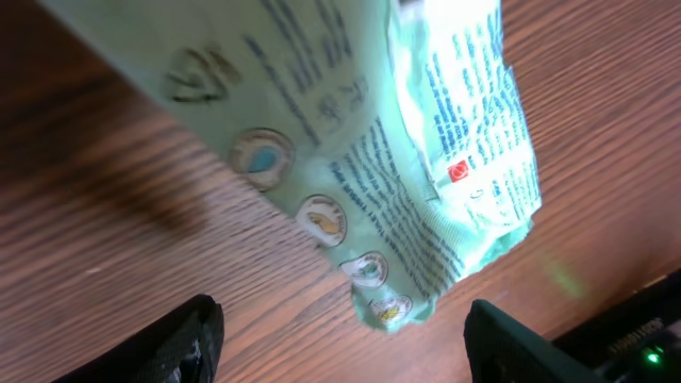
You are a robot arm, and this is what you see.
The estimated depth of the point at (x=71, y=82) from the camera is 0.074 metres.
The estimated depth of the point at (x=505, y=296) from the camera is 0.199 metres.
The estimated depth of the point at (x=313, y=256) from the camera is 0.128 metres.
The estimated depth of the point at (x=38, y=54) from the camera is 0.070 metres.
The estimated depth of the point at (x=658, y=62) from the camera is 0.133 metres.
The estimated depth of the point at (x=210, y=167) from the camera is 0.095 metres.
